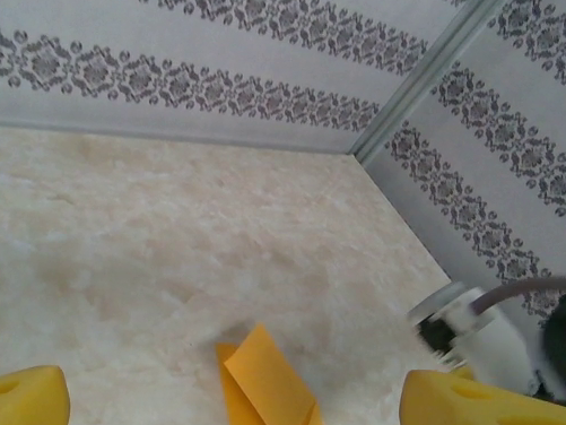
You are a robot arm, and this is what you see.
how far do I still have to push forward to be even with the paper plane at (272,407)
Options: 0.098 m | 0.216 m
0.216 m
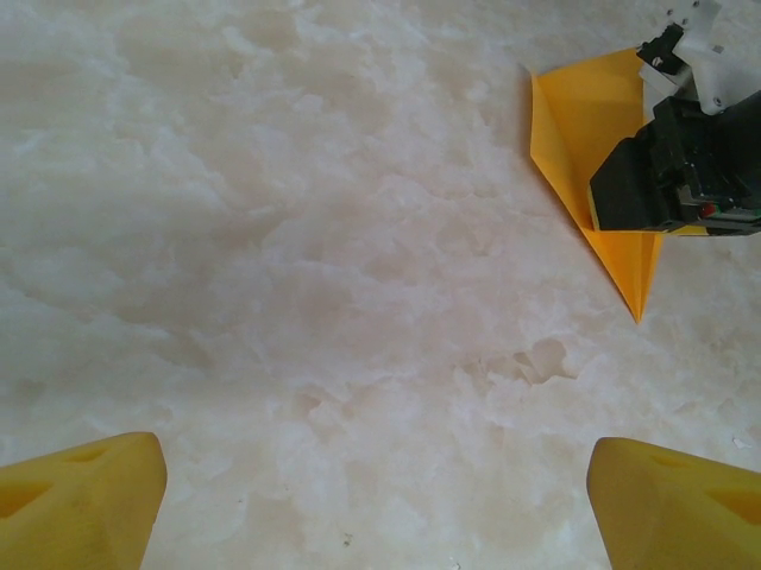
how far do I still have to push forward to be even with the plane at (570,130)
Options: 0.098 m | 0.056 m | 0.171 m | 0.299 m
0.299 m
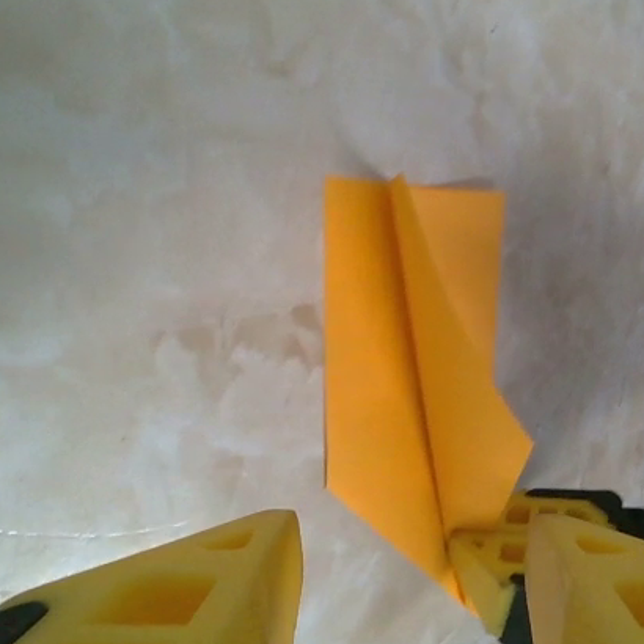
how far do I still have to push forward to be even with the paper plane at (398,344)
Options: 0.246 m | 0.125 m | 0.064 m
0.125 m
